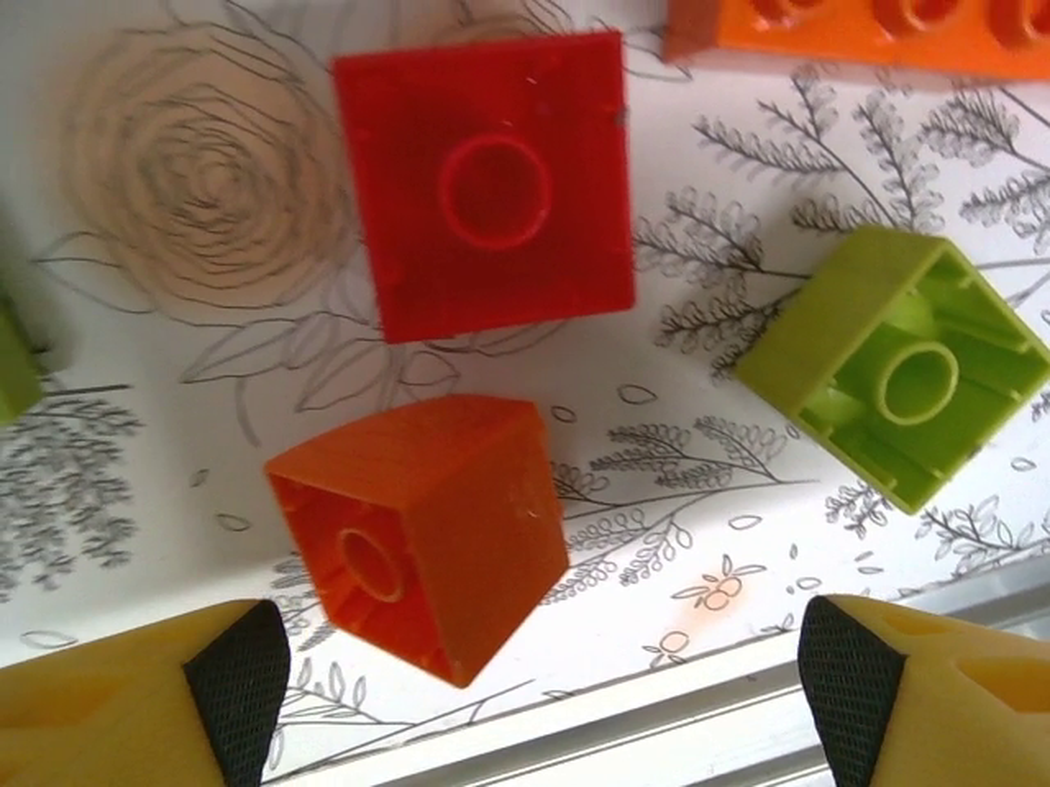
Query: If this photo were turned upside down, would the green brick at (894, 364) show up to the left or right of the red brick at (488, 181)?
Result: Left.
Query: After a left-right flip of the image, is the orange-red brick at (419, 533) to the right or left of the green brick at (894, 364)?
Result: Right.
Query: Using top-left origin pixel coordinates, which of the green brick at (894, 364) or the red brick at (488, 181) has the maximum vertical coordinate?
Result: The green brick.
